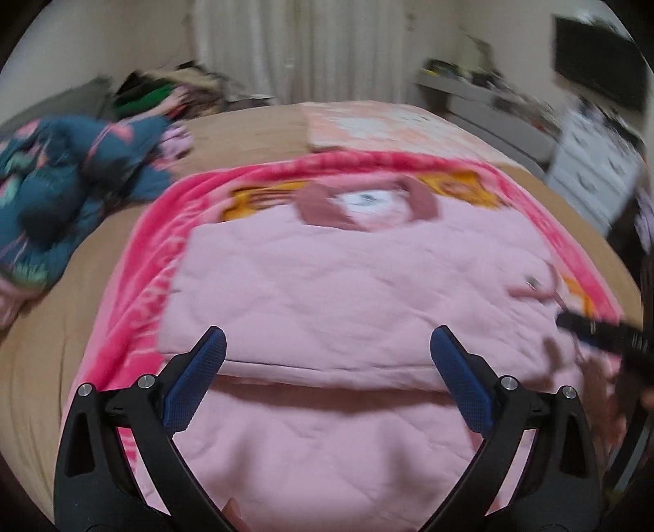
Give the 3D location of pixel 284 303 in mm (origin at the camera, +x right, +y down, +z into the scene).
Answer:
(-34, 35, 202)

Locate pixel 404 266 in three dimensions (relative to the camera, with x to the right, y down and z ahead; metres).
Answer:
(0.072, 0.006, 0.226)

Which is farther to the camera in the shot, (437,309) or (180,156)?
(180,156)

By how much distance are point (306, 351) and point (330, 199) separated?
0.824 ft

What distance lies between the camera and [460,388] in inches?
3.03

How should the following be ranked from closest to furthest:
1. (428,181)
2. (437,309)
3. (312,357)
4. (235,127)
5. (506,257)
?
(312,357) → (437,309) → (506,257) → (428,181) → (235,127)

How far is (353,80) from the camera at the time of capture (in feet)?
6.769

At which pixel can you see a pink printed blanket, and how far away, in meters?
[151, 262], 0.331 meters

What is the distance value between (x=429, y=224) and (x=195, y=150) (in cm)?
85.4

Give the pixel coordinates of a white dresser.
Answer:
(593, 172)

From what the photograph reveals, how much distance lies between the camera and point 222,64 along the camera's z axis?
1708 mm

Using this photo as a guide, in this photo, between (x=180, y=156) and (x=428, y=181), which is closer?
(x=428, y=181)

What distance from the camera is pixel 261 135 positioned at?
823 mm

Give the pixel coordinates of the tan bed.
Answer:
(49, 319)

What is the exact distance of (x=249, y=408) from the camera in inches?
7.05

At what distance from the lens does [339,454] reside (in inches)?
5.88

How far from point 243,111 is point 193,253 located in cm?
132.7

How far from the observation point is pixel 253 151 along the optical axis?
69.6 cm

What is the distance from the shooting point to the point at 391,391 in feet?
0.618

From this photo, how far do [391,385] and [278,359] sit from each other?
0.283 feet
